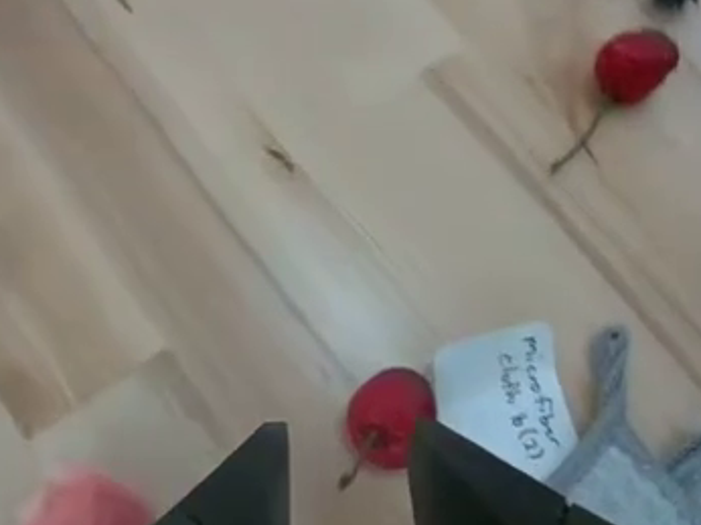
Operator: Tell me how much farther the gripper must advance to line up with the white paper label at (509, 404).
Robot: Approximately 0.060 m.
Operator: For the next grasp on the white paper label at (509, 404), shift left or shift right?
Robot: That's right.
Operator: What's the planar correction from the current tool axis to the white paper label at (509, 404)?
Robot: It's 0.048 m right and 0.023 m down in the gripper's frame.
